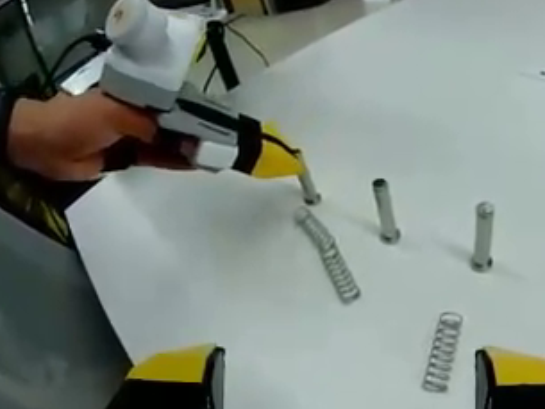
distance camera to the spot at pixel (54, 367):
0.28 m
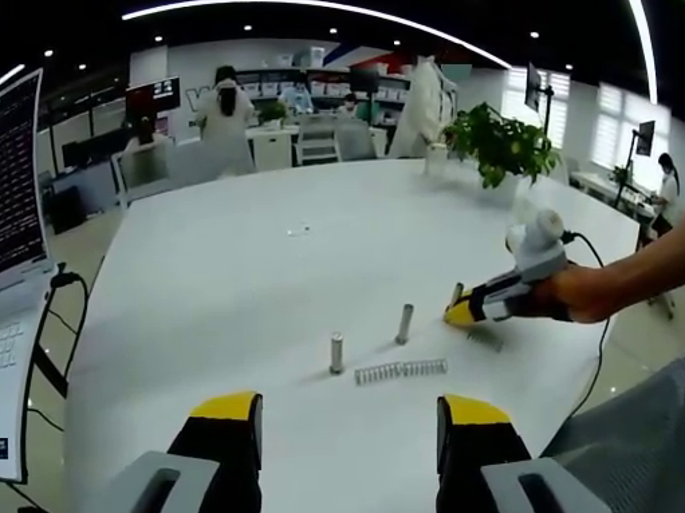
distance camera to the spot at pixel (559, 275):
0.25 m
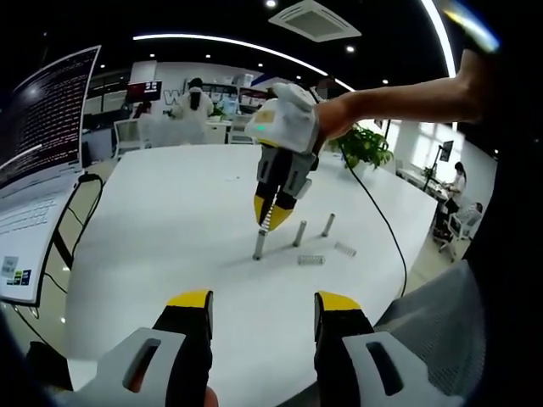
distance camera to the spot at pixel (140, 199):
0.40 m
